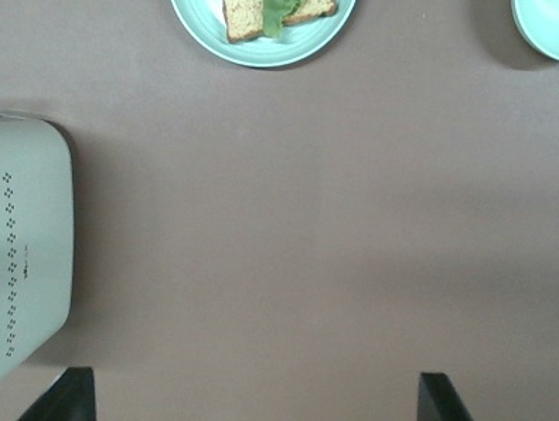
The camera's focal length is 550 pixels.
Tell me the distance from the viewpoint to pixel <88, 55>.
I'd say 23.4 in.
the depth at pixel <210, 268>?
I'd estimate 24.7 in.
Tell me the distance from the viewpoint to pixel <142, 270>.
That's 24.9 in.
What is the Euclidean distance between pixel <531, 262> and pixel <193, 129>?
That's roughly 15.8 in.
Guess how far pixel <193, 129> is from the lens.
It's about 23.6 in away.
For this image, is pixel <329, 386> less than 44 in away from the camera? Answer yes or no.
Yes
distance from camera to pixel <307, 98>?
Pixel <307, 98> sits about 23.1 in away.
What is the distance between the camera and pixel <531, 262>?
Approximately 23.8 in.
